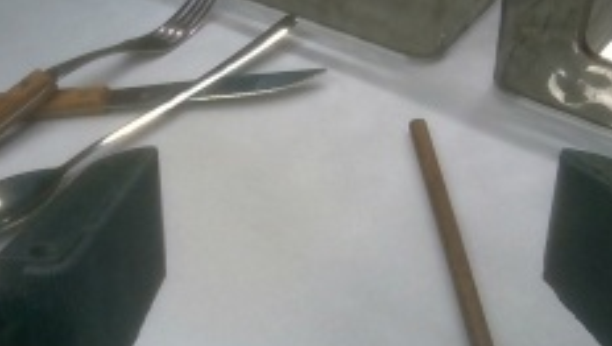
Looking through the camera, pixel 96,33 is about 32.8cm away.
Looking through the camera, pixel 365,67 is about 27.3cm away.
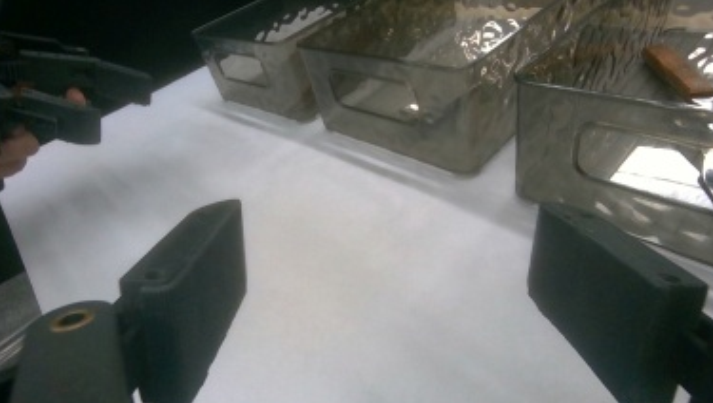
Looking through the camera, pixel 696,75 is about 26.2cm away.
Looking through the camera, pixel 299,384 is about 18.7cm away.
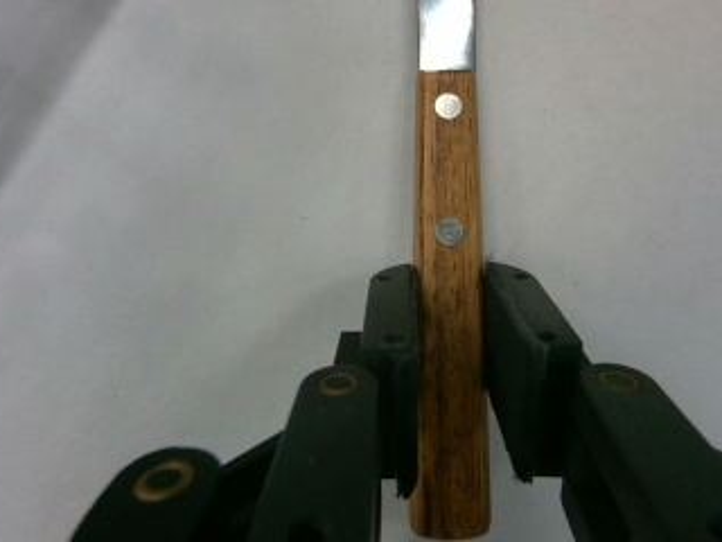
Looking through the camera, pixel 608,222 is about 10.8cm away.
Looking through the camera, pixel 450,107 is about 9.5cm away.
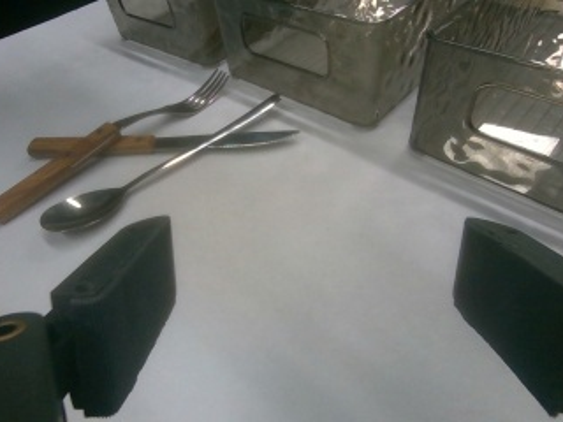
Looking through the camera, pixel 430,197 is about 22.8cm away.
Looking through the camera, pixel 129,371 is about 7.2cm away.
